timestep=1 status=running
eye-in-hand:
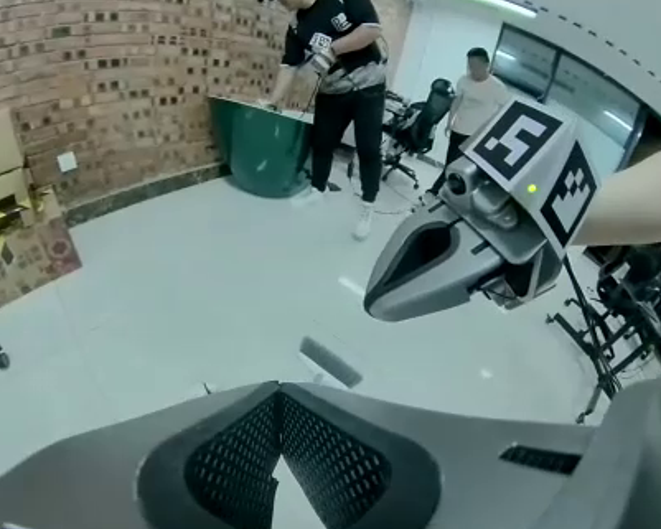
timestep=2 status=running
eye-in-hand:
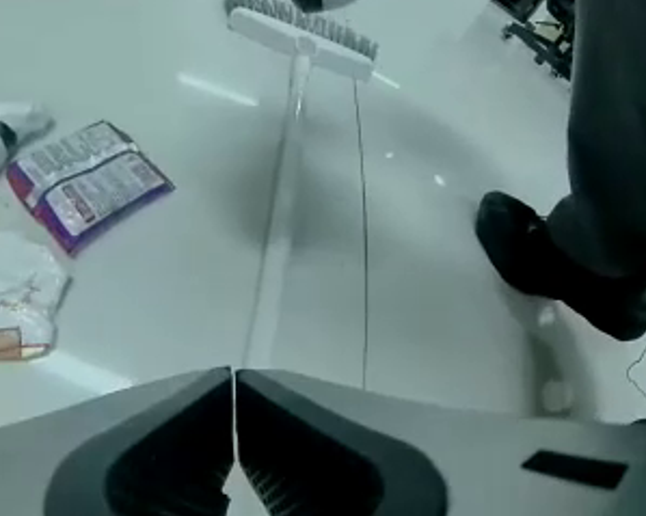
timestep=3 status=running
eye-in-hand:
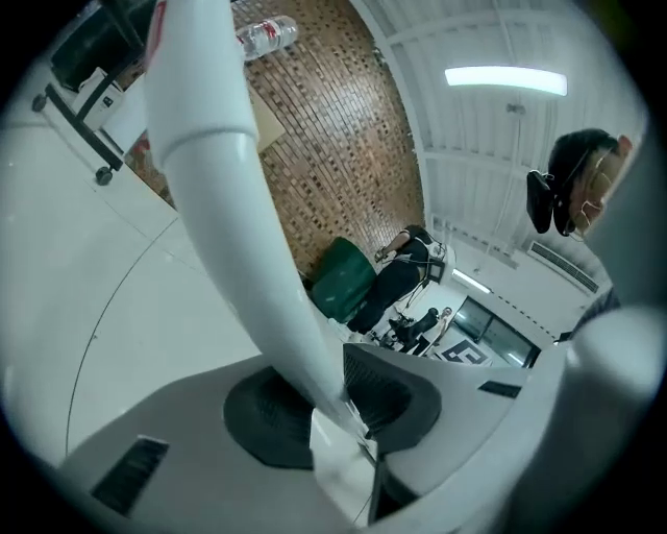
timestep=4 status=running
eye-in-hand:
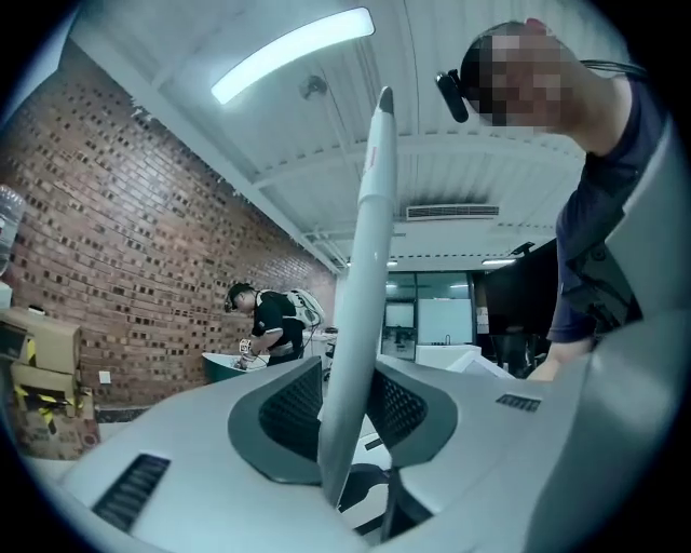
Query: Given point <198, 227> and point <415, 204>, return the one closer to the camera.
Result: Point <198, 227>.
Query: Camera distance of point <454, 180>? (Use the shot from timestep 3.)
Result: 191 cm.
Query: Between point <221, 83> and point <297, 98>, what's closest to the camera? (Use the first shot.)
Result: Point <221, 83>.
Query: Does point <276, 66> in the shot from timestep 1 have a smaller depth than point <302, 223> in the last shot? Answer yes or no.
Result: Yes.
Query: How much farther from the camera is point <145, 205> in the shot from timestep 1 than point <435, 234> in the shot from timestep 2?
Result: 84 cm.
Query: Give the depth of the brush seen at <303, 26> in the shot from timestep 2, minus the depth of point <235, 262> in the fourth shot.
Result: -122 cm.
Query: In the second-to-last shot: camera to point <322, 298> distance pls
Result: 146 cm.
